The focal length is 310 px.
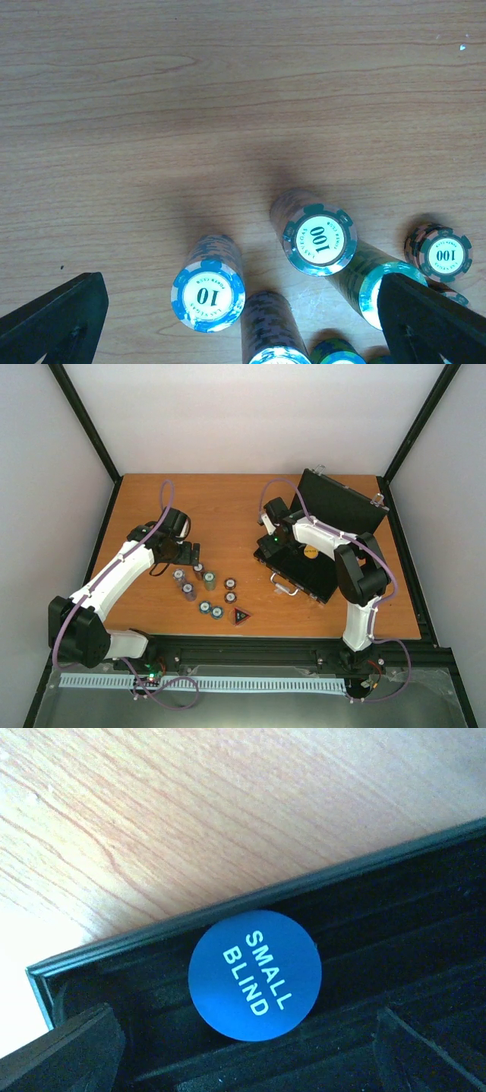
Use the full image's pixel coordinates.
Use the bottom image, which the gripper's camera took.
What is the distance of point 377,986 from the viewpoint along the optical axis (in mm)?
132

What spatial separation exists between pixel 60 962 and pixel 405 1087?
10.9 cm

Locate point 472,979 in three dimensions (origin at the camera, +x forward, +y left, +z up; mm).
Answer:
(134, -101, -31)

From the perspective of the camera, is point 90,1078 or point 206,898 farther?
point 206,898

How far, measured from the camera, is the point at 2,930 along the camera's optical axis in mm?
132

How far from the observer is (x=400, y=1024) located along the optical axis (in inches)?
3.05

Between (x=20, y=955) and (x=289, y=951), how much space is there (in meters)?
0.12

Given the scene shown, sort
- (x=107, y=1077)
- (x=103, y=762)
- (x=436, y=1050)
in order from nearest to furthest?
(x=436, y=1050)
(x=107, y=1077)
(x=103, y=762)

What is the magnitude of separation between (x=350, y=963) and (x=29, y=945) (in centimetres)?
14.0

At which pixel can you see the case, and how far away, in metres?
(431,958), 0.133 metres

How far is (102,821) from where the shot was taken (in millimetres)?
131

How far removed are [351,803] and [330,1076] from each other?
12.0 cm

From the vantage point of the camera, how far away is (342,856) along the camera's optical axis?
0.14 m

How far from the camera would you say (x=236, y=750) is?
13.1 cm

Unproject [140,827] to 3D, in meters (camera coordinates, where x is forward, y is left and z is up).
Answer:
(0.132, 0.044, 0.036)

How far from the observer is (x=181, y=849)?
5.25 inches

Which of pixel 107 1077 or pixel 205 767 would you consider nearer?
pixel 107 1077

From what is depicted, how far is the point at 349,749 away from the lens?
133 millimetres
